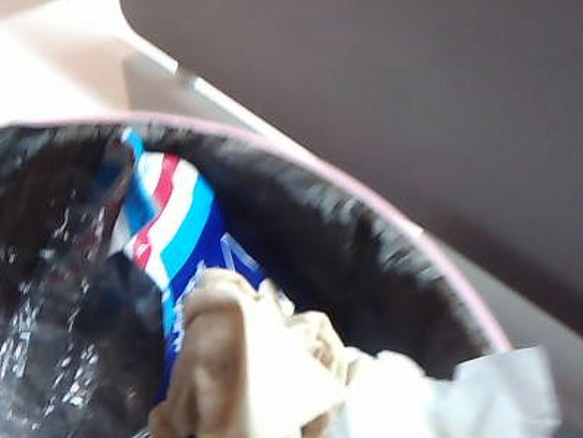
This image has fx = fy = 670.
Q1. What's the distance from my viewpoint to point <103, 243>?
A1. approximately 23.1 cm

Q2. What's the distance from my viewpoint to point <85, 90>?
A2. approximately 68.7 cm

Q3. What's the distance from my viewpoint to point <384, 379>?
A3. approximately 21.3 cm

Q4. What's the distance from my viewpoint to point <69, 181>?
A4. approximately 26.7 cm

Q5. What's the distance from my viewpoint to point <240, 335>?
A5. approximately 11.6 cm

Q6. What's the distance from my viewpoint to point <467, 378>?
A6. approximately 21.8 cm

